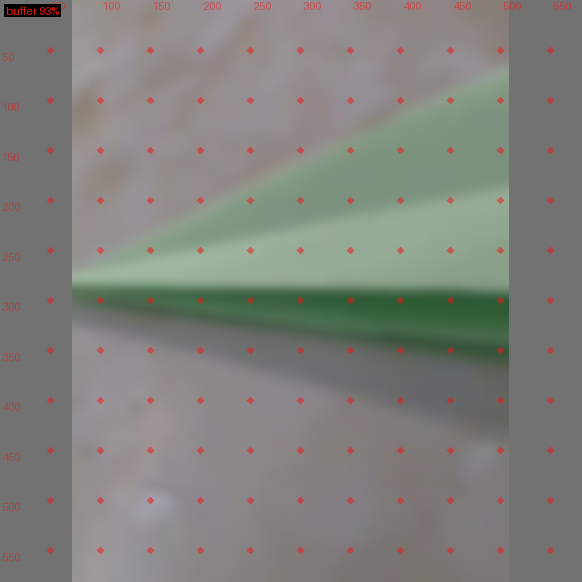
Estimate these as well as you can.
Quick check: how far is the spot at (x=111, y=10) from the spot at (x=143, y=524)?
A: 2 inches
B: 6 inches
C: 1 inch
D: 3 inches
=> B: 6 inches
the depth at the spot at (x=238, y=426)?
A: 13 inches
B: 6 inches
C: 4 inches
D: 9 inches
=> B: 6 inches
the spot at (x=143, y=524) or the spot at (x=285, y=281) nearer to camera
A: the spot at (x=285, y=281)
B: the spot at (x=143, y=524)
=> B: the spot at (x=143, y=524)
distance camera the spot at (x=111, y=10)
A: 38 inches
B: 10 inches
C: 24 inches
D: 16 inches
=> B: 10 inches
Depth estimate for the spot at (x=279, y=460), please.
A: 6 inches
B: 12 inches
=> A: 6 inches
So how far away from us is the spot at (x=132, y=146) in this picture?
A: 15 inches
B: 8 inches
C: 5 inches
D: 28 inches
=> B: 8 inches
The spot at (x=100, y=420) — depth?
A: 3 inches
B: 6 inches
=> B: 6 inches
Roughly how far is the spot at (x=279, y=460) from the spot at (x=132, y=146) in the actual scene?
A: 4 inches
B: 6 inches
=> A: 4 inches
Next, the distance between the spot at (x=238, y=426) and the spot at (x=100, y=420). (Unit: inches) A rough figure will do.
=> 1 inch
